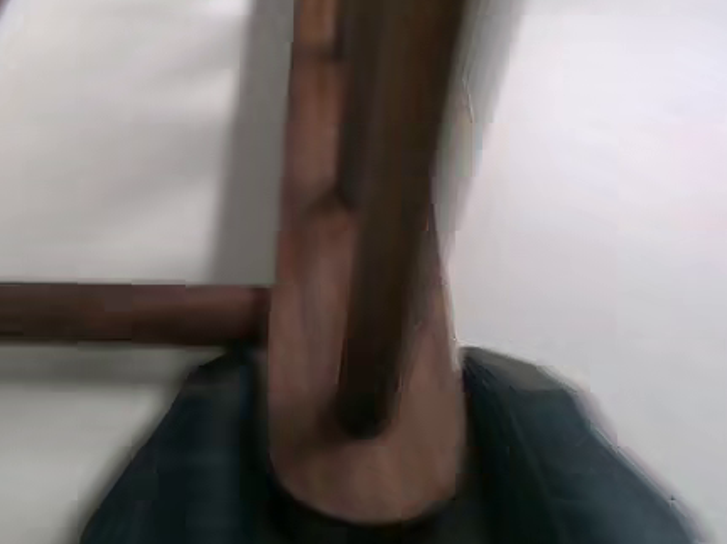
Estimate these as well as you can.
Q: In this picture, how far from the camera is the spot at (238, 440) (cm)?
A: 7.2
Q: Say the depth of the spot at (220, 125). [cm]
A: 14.5
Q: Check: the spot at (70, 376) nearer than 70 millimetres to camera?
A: No.
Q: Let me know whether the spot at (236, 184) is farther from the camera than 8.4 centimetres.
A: Yes.
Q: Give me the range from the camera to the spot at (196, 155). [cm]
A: 13.9
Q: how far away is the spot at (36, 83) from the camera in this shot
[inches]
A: 6.0
